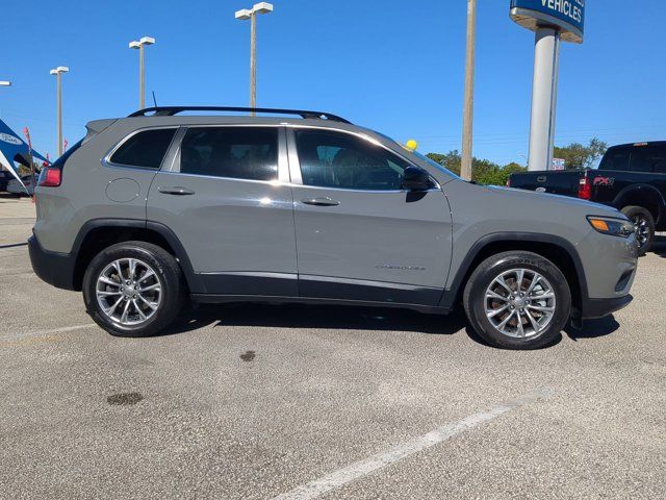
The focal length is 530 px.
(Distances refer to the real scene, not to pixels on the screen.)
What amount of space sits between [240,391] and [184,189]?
1738 millimetres

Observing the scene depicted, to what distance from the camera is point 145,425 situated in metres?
2.92

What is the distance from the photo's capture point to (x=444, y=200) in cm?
409

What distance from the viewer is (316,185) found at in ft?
13.7

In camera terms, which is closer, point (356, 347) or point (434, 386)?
point (434, 386)

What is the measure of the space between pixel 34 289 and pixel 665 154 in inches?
416

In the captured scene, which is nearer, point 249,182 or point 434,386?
point 434,386

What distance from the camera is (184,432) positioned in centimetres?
284

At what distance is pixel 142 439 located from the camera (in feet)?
9.08

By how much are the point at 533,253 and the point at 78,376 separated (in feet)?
11.3

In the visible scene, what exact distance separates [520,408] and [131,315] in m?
3.13

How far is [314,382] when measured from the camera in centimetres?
353

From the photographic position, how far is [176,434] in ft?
9.23

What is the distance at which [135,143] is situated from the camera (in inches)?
174

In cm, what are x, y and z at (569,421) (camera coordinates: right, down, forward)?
(135, 97, 300)

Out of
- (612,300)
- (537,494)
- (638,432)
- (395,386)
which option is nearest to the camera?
(537,494)

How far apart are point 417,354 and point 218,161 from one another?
2.22 metres

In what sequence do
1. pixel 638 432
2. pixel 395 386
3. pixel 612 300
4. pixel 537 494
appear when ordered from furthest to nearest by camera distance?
1. pixel 612 300
2. pixel 395 386
3. pixel 638 432
4. pixel 537 494

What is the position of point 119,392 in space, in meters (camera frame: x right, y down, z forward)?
(-1.36, 0.90, 3.36)

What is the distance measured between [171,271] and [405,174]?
6.66ft

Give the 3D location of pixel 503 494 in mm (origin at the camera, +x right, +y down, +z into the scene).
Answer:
(743, 1066, 2307)

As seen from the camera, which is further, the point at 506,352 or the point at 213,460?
the point at 506,352

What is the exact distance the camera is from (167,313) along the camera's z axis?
4.34 meters
